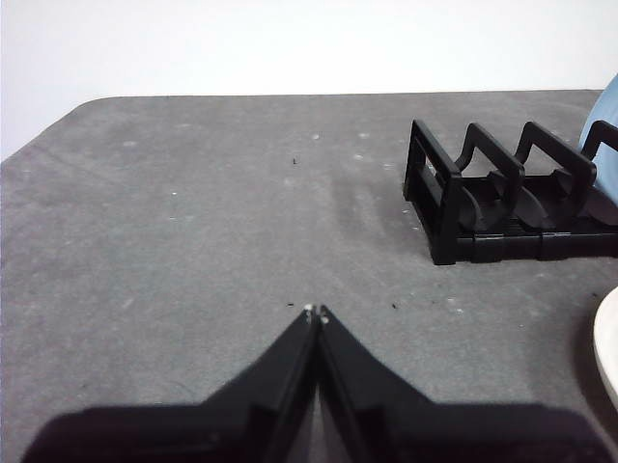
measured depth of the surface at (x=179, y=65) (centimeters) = 72
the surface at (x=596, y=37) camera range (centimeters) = 72
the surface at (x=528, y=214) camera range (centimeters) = 37
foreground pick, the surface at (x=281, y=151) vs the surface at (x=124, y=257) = surface at (x=124, y=257)
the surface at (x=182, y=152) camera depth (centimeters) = 53
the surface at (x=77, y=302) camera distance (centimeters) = 31
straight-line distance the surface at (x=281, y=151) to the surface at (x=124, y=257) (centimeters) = 24
